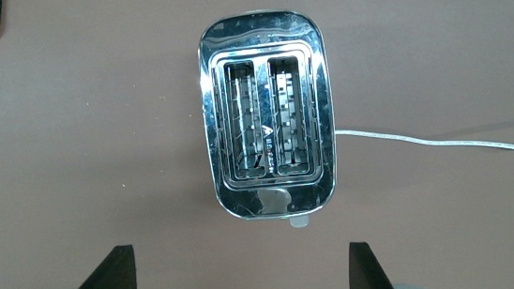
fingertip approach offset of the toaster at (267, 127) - 27.0 cm.
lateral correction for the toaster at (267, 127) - Right.
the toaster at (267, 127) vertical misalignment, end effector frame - Up by 1.8 cm.
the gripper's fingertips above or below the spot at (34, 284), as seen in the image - Above.
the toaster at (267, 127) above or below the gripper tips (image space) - Above.
